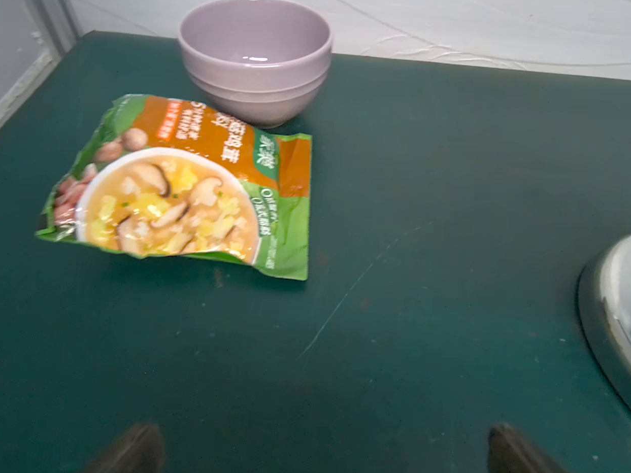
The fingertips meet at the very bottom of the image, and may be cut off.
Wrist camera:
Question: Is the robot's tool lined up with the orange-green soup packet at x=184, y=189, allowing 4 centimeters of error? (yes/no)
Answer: no

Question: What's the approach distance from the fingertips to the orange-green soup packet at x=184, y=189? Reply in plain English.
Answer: The axial distance from the jaws to the orange-green soup packet at x=184, y=189 is 13 centimeters.

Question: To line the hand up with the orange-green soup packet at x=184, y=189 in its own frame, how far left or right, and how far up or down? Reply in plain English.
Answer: To line the gripper up with the orange-green soup packet at x=184, y=189 in its own frame, it should move 8 centimeters left and 3 centimeters up.

